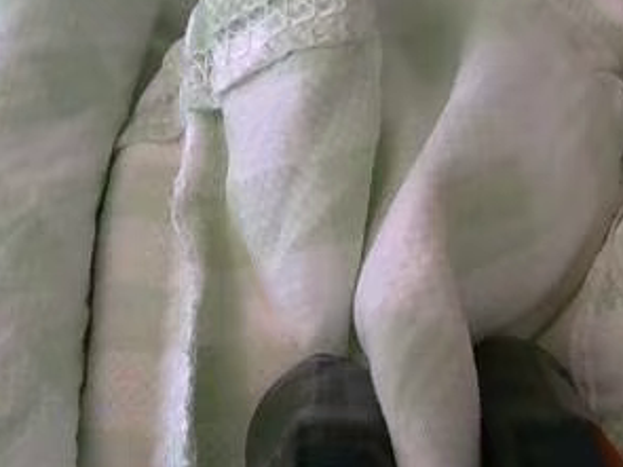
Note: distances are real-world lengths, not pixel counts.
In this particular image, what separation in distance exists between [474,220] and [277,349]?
0.080ft

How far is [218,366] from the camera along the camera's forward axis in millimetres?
94

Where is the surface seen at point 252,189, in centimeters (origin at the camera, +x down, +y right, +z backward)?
(-0.5, -0.6, -9.6)

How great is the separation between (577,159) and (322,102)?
0.03 metres

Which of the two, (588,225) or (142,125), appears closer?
(588,225)

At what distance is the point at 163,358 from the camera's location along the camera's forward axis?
9.9 centimetres

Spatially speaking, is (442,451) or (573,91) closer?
(442,451)

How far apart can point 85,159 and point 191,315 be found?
3.2 cm

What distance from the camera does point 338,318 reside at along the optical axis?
8.6cm

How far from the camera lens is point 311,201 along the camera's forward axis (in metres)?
0.09

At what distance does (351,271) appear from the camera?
8.8 centimetres

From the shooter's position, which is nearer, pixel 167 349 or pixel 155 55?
pixel 167 349

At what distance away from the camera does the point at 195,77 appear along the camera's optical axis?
109mm

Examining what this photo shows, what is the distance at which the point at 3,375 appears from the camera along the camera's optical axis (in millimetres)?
98

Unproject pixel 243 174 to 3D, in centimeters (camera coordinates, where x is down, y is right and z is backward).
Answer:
(-0.6, -0.7, -9.8)

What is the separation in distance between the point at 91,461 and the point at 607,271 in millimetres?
61

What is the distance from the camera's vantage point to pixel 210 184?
0.339ft

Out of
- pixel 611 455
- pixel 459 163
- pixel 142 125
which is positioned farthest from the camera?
pixel 142 125

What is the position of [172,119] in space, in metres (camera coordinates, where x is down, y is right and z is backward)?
(-0.015, -0.019, -0.119)

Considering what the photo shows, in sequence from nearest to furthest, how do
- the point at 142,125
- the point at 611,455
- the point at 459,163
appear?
the point at 611,455 → the point at 459,163 → the point at 142,125

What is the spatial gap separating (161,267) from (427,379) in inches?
1.82

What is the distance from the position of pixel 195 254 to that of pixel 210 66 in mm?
24

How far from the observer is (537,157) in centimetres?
9.1
